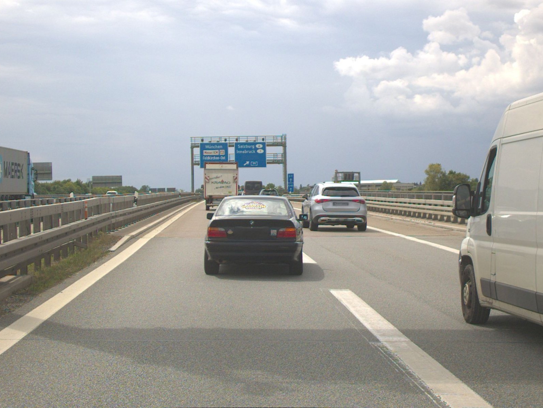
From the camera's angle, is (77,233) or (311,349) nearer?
(311,349)

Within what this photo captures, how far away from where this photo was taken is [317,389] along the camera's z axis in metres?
8.78

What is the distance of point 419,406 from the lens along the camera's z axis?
27.0 feet

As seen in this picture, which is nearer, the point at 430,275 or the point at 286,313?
the point at 286,313

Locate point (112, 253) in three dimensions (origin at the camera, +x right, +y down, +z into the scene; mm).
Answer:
(-3588, 1109, 26180)

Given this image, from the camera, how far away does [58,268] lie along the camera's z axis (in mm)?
21619

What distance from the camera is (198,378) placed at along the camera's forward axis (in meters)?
9.22

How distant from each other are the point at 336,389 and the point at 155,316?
5.19 m

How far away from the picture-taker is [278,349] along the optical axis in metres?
10.9

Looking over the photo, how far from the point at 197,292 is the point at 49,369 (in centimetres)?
707

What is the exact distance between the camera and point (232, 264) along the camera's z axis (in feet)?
59.5

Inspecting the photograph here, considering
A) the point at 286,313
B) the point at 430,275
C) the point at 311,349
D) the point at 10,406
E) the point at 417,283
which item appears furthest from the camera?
the point at 430,275

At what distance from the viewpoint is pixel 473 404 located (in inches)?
326

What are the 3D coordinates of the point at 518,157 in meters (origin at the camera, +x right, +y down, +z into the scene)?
(2.47, -0.46, 11.68)

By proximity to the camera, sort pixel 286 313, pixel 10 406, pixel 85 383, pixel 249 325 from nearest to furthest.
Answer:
pixel 10 406 < pixel 85 383 < pixel 249 325 < pixel 286 313

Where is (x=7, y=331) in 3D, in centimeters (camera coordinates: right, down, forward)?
(-274, 132, 1205)

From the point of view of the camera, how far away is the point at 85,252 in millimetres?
24557

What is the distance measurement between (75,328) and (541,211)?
506 centimetres

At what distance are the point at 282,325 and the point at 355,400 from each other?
4414mm

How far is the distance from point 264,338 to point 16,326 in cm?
278

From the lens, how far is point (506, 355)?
10.7m

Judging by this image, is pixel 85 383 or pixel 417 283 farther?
pixel 417 283

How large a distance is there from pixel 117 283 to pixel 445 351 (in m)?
8.05
